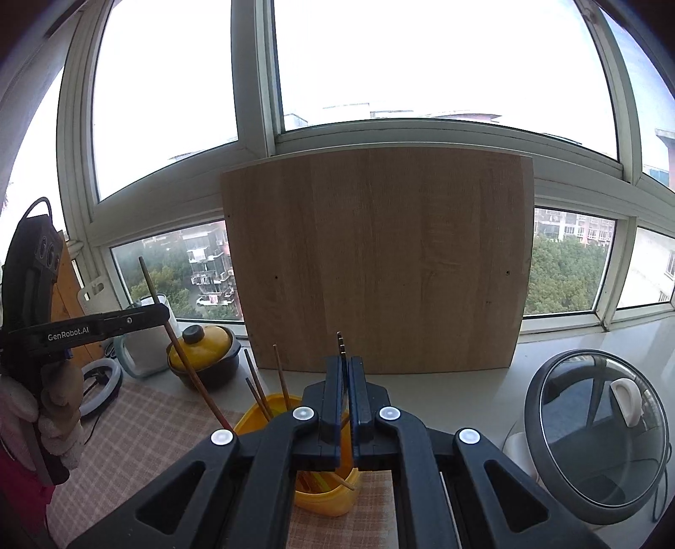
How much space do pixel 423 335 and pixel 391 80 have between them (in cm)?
49.6

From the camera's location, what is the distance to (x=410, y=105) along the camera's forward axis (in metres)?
0.385

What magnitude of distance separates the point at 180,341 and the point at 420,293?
1.611 feet

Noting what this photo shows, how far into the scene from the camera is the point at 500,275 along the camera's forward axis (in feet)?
1.271

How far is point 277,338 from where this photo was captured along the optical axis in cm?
50.3

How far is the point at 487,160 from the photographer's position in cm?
32.3

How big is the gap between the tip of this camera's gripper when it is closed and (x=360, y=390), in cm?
3.6

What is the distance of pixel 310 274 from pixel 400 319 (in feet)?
0.579

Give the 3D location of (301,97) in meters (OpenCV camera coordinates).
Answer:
(-0.077, -0.385, 0.399)

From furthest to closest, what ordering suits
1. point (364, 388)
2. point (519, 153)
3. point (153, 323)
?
1. point (519, 153)
2. point (153, 323)
3. point (364, 388)

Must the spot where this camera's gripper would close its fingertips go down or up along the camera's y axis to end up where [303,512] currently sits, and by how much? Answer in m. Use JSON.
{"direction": "down", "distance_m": 0.262}

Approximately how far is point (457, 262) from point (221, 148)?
1.567 ft

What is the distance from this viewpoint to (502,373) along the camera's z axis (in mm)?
441

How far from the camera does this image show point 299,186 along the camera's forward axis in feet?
1.275

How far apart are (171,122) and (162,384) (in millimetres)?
624

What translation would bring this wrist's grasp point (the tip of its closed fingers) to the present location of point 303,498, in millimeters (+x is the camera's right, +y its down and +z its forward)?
(-34, 146, 48)

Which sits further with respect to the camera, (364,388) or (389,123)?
(389,123)

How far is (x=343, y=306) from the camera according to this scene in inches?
17.90

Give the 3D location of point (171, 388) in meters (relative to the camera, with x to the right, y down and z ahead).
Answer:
(-0.392, 0.221, 0.480)

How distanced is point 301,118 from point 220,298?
493mm

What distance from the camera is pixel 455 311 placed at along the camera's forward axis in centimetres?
42.5

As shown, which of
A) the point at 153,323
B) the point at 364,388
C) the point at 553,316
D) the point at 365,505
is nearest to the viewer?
the point at 364,388

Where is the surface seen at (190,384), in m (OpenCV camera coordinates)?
(-0.317, 0.193, 0.459)

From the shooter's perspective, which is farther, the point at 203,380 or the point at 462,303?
the point at 203,380

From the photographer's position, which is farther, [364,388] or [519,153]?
[519,153]

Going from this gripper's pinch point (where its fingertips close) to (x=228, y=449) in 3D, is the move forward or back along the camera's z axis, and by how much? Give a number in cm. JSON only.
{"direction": "back", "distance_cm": 6.9}

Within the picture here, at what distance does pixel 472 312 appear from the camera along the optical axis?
42.0 centimetres
